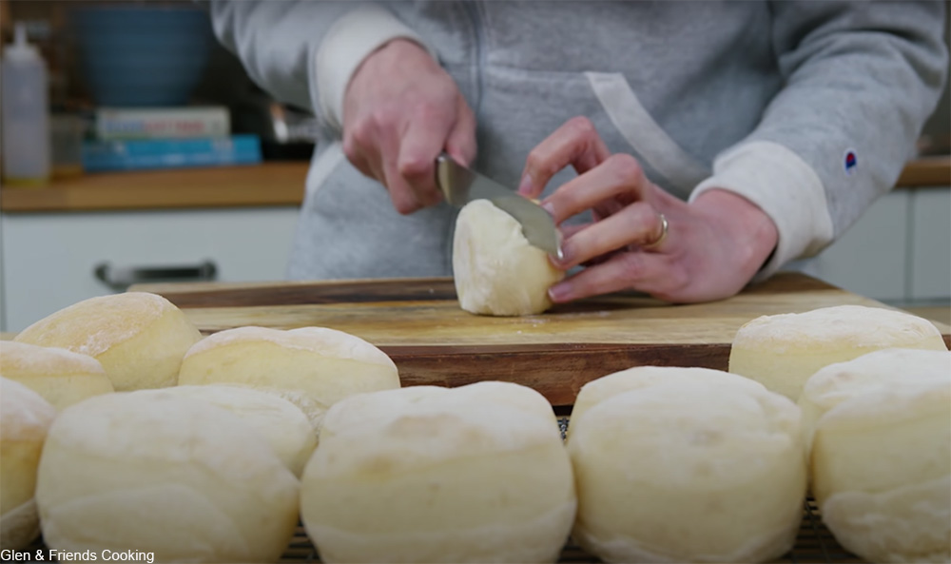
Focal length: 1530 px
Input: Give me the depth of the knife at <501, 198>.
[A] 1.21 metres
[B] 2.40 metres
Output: [A]
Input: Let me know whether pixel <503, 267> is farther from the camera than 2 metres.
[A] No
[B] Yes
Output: [A]
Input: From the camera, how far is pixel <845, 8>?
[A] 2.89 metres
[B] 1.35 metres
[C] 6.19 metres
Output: [B]
